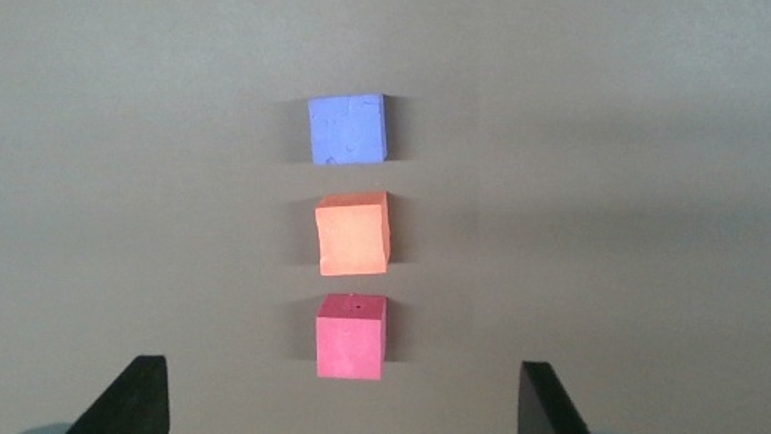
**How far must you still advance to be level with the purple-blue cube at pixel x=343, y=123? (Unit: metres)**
Still 0.361 m.

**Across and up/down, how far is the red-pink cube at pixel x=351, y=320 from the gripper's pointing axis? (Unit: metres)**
The sideways and vertical offset from the gripper's axis to the red-pink cube at pixel x=351, y=320 is 0.018 m to the left and 0.109 m down.

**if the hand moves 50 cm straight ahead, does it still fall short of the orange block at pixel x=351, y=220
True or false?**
false

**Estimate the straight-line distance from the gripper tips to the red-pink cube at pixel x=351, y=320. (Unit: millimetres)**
Approximately 389 mm.

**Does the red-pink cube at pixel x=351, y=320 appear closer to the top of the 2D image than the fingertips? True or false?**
True.

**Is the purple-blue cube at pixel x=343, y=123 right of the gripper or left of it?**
Left, no doubt.

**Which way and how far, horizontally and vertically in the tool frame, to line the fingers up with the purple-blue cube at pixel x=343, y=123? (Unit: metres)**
Shift 0.023 m to the left and 0.071 m up.

